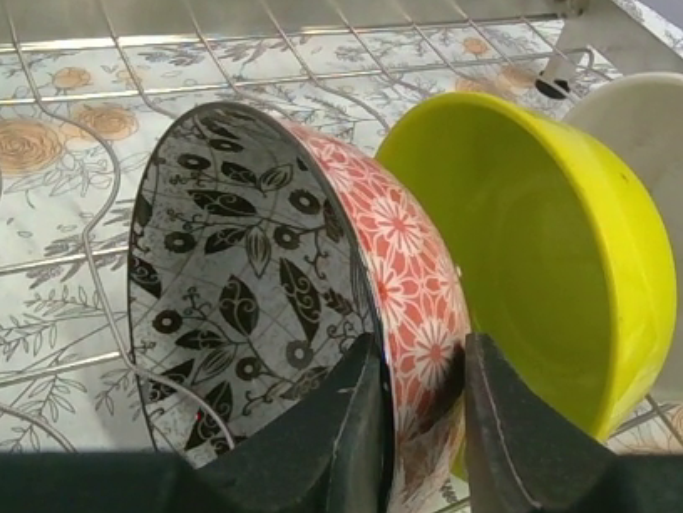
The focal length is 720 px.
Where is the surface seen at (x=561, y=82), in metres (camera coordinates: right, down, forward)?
(0.144, -0.113, 0.455)

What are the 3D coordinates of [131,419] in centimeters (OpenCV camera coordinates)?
(-7.1, 5.6, 25.9)

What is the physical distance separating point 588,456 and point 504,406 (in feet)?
0.065

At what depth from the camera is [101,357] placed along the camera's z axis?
274 millimetres

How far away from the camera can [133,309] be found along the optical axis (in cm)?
21.5

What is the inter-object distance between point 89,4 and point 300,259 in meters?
0.199

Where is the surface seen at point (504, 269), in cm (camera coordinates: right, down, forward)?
(5.3, 0.4, 22.7)

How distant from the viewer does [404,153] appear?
0.222m

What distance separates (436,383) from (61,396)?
6.81 inches

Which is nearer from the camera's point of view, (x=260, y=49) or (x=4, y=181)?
(x=4, y=181)

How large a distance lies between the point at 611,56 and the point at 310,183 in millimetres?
293

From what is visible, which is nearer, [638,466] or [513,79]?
[638,466]

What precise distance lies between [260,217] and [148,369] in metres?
0.057

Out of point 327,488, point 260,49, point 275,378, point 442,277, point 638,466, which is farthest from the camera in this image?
point 260,49

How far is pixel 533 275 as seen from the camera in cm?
21.9

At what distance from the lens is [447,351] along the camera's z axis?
0.446 feet

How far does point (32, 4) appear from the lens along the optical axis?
32.0cm

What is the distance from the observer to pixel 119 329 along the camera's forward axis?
283mm

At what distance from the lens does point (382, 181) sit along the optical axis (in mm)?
149

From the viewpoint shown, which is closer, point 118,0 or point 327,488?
point 327,488

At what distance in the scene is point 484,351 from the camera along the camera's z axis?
0.414ft

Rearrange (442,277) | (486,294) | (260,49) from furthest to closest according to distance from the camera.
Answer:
(260,49), (486,294), (442,277)

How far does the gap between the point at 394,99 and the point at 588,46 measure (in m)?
0.123
